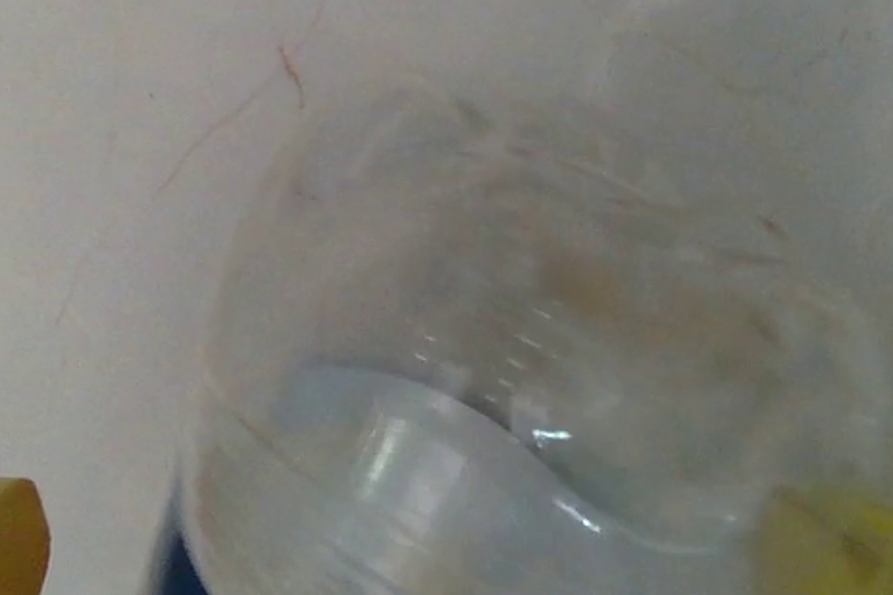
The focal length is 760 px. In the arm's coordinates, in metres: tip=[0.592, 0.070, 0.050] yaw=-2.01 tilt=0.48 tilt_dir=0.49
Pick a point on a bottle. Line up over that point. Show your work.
Bottle: pixel (553, 368)
Spot straight below the gripper: (456, 457)
Gap right in the picture ≈ 0.012 m
Gap up in the picture ≈ 0.014 m
Picture right, in the arm's axes = (cos(yaw), sin(yaw)) = (cos(-2.01), sin(-2.01)) = (-0.425, -0.905)
Picture up, in the arm's axes = (-sin(yaw), cos(yaw)) = (0.905, -0.425)
Move = gap right · picture right + gap up · picture up = 0.012 · (-0.425, -0.905) + 0.014 · (0.905, -0.425) = (0.008, -0.017) m
Target = tip + move = (0.592, 0.070) + (0.008, -0.017) = (0.600, 0.053) m
Length of the move = √(0.008² + (-0.017)²) = 0.019 m
Lined up before moving (within 0.02 m)? 0.019 < 0.02, so yes
